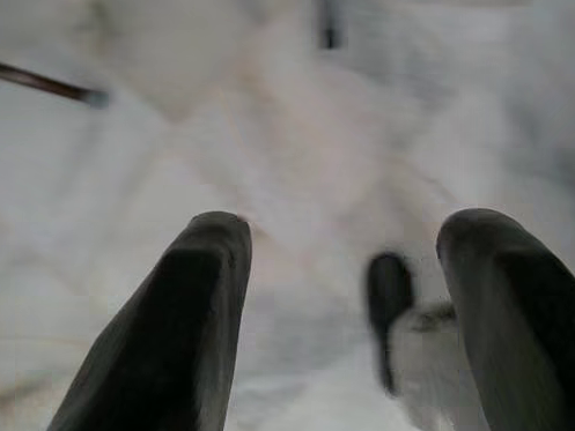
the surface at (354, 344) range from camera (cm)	64.6
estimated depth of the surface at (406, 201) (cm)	63.1
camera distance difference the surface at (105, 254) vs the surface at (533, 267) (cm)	67.8
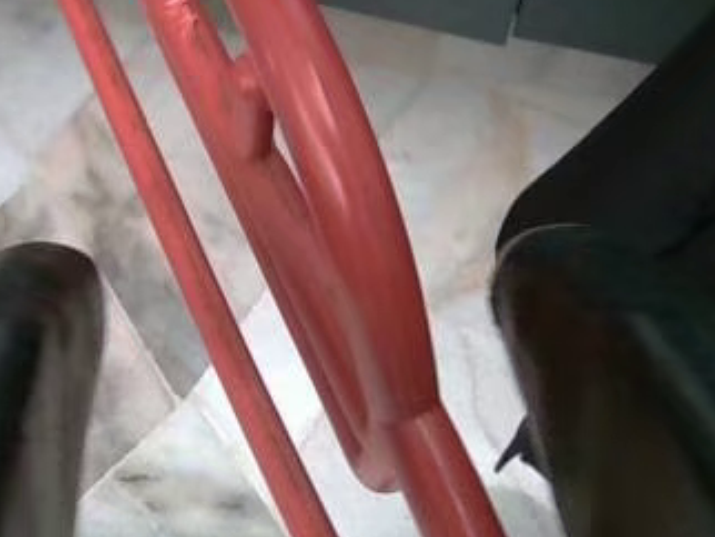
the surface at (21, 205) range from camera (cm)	92.8
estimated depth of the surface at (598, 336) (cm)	8.2
